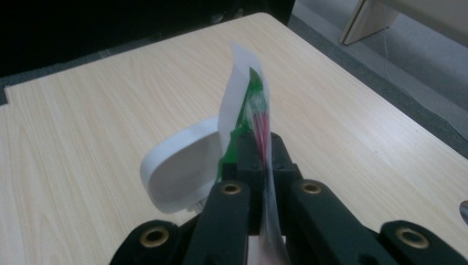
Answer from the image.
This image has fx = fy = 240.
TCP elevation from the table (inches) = 7.8
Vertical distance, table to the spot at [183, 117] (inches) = 0.0
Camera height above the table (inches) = 11.6
